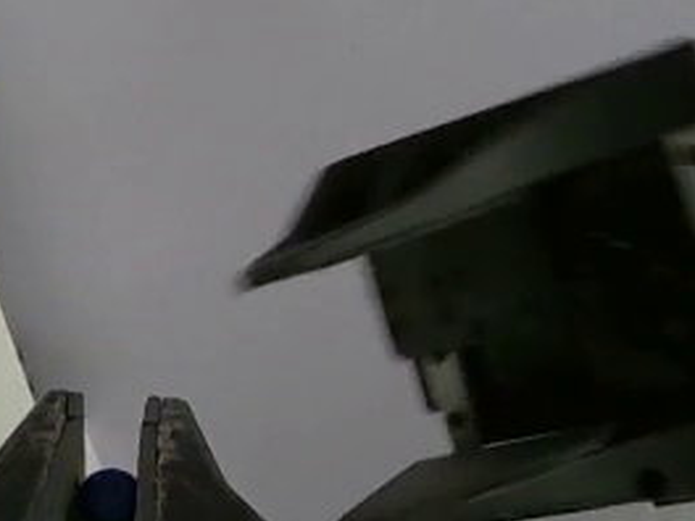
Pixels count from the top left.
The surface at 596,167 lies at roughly 11.0 inches from the camera.
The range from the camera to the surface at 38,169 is 30.5 inches.
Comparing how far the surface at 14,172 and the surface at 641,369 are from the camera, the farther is the surface at 14,172.
